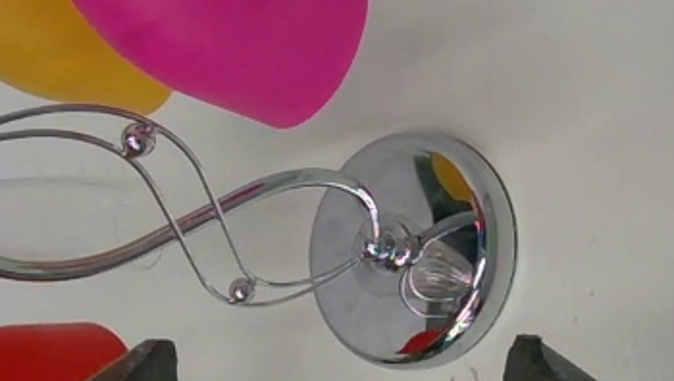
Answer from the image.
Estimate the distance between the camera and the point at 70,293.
77.5cm
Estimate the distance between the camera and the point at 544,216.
46.3cm
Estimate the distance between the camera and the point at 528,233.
46.8cm
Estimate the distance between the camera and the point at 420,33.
54.1cm
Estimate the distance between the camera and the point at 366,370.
53.0cm
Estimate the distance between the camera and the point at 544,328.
45.3cm
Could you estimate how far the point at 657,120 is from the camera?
42.8cm
